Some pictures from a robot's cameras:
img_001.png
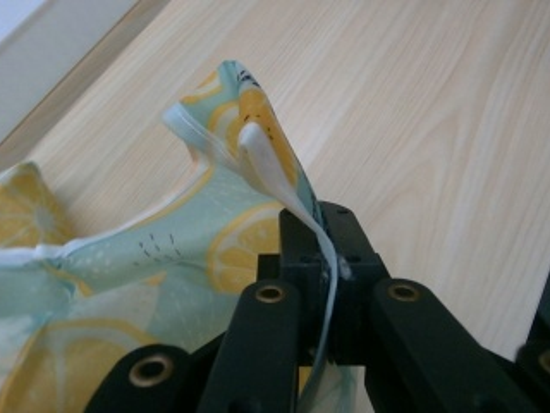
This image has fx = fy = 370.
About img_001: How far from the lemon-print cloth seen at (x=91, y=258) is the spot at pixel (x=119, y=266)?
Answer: 0.4 in.
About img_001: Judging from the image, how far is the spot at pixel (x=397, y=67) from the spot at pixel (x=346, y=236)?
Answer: 5.3 in.
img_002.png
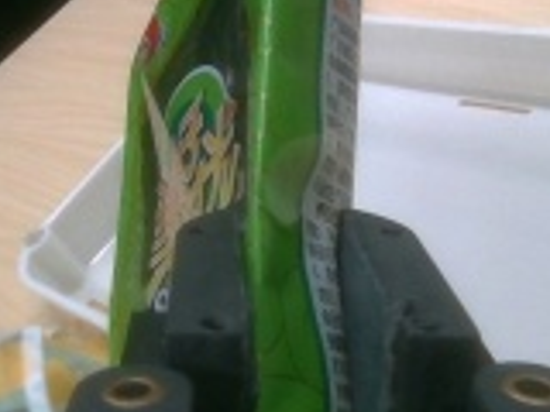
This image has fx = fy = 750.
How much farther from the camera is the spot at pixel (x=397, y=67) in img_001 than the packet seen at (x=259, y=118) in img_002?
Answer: 3.7 in.
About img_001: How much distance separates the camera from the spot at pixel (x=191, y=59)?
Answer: 7.8 in.
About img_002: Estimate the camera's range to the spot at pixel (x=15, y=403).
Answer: 9.4 in.
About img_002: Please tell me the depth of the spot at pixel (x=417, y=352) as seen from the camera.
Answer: 3.1 in.
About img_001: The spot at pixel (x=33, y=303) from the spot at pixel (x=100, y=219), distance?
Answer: 1.6 in.
